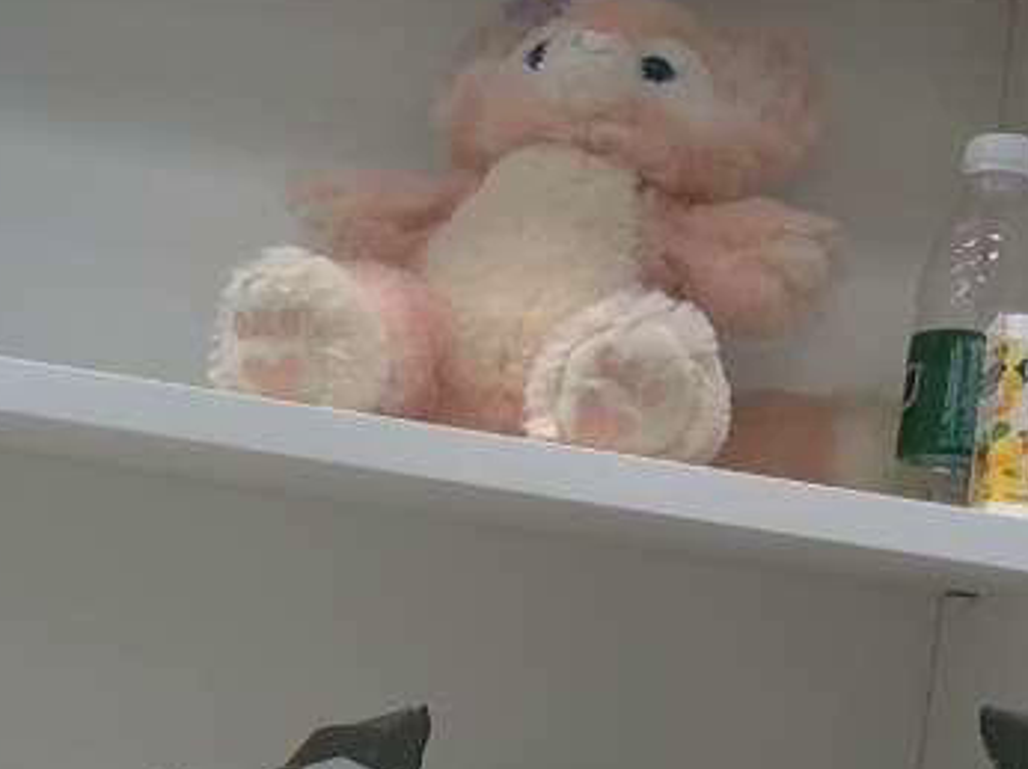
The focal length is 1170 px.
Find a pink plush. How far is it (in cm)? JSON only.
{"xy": [542, 289], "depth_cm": 48.7}
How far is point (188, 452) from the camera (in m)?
0.431
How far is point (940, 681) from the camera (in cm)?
60.0
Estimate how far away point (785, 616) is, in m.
0.618
